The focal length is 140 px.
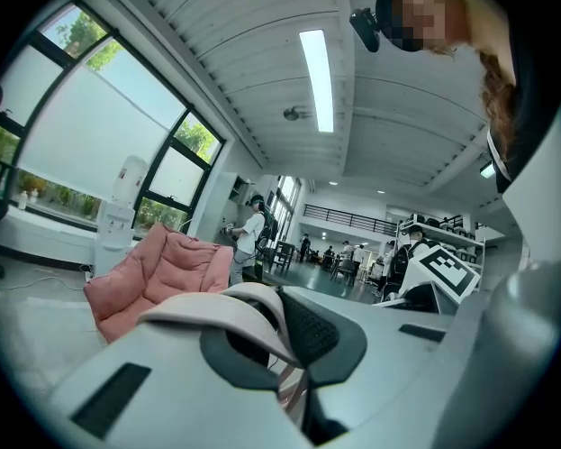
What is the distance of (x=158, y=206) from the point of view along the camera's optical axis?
5.597 feet

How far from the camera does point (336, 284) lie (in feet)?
11.891

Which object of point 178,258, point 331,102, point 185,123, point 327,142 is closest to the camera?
point 178,258

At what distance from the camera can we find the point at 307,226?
15.574 ft

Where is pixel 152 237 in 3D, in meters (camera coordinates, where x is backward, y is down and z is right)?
(-0.739, 0.096, -0.886)

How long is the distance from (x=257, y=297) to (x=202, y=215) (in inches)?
97.32

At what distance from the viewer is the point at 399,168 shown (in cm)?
211.9

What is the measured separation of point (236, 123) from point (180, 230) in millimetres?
2229

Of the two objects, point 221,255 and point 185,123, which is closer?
point 221,255

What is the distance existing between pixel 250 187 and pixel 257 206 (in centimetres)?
73.2

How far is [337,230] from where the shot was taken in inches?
171.56

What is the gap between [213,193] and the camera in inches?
86.16

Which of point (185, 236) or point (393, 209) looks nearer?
point (185, 236)

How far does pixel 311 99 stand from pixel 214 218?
2.290 metres

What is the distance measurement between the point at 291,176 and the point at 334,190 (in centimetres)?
203.7

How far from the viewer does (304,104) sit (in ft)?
5.213

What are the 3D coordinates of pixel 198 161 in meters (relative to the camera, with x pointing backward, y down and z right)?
(-2.103, -1.125, -1.472)

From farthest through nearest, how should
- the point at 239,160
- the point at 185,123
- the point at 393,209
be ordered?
the point at 393,209 → the point at 239,160 → the point at 185,123

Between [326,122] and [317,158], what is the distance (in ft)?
4.659

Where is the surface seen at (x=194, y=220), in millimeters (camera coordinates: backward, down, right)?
(-2208, -67, -1549)

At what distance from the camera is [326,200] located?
4.621 m

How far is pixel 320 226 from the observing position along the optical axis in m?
4.547

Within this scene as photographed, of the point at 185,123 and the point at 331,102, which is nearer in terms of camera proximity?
the point at 331,102
